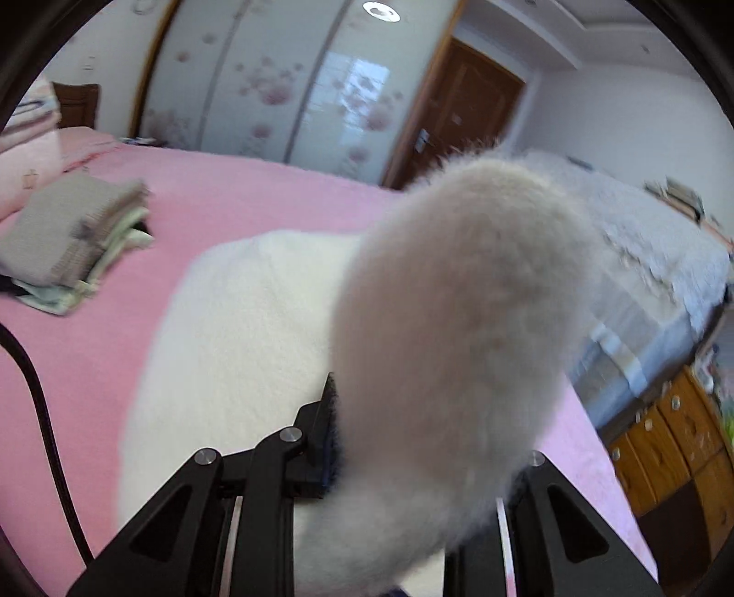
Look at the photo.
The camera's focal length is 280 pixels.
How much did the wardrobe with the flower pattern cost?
The photo can't show what the wardrobe cost, so I can't tell.
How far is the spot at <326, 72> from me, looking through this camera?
1.36 metres, roughly.
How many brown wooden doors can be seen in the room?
One door
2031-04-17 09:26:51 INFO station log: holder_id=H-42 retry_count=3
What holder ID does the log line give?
H-42
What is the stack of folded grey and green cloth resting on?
The folded cloth is resting on the pink bedspread.
